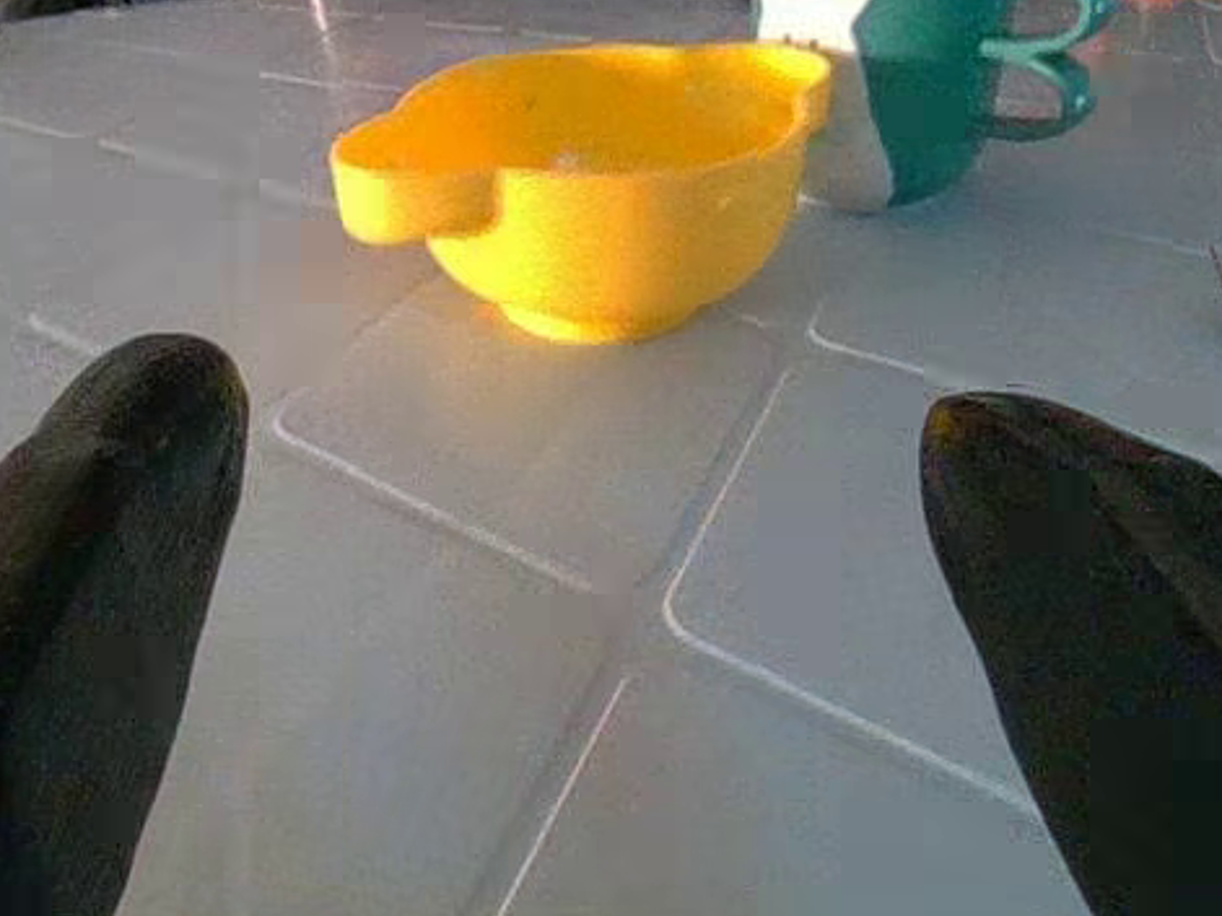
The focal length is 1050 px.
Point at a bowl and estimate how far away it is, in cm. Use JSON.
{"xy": [582, 201], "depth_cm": 23.6}
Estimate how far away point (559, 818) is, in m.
0.162
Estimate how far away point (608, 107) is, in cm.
32.6
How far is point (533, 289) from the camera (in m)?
0.256
